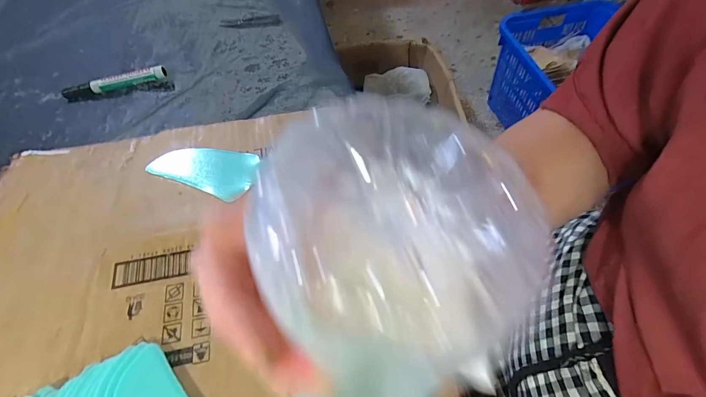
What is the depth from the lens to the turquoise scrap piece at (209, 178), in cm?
36.3
